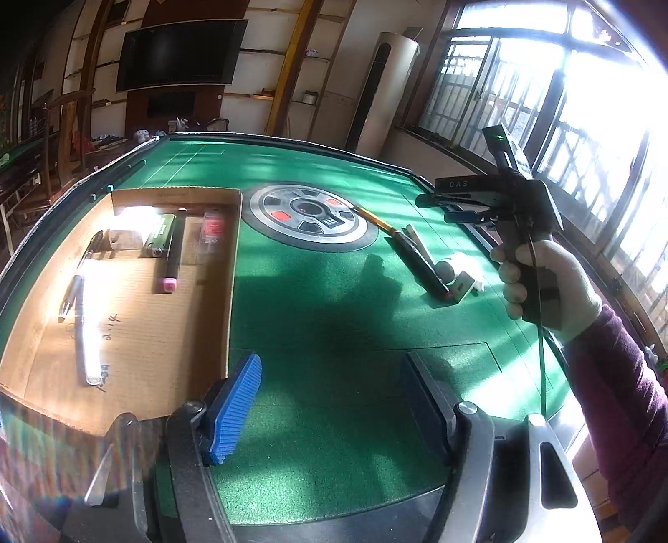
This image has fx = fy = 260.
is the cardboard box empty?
No, there are items in it.
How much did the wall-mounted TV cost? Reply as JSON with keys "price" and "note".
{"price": null, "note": "can't tell the price from the photo"}
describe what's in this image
A gripper's view of a green table with an open cardboard box of small items on the left, a few more items near a round printed graphic, and a gloved hand holding a black device on the right, with a TV and windows behind.
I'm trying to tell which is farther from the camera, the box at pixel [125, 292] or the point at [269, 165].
the point at [269, 165]
